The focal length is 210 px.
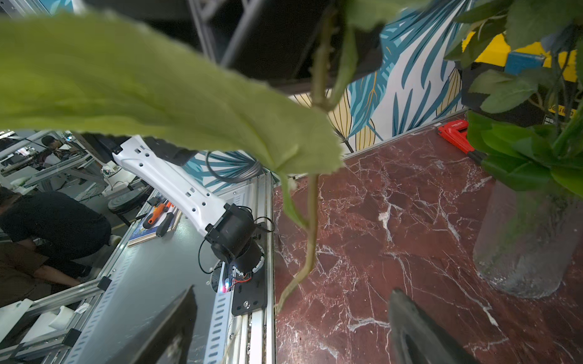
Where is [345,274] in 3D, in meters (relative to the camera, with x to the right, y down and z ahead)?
(0.099, 0.158, 0.392)

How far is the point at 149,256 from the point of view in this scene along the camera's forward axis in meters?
0.643

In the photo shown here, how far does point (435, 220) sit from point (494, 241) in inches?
5.28

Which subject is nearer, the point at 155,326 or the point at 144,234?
the point at 155,326

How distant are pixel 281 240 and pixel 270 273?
0.248 ft

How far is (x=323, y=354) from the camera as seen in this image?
1.051 ft

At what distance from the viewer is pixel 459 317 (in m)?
0.292

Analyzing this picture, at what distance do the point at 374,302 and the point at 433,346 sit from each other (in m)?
0.317

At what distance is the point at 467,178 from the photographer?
1.417 ft

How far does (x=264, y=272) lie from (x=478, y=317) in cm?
34.6

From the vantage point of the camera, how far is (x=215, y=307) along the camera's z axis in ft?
1.438

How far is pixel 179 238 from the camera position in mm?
649

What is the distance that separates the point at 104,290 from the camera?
0.602 metres

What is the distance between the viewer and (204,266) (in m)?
0.529

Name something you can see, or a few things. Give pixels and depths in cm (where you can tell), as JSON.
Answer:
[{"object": "vase", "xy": [528, 241], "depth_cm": 23.2}, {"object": "stem", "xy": [311, 241]}, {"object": "big leaf", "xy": [157, 90]}]

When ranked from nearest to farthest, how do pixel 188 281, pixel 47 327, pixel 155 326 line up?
1. pixel 155 326
2. pixel 188 281
3. pixel 47 327

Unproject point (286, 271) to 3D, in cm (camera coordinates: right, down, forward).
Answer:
(-1.0, 17.2, 44.1)

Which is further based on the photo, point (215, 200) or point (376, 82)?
point (376, 82)
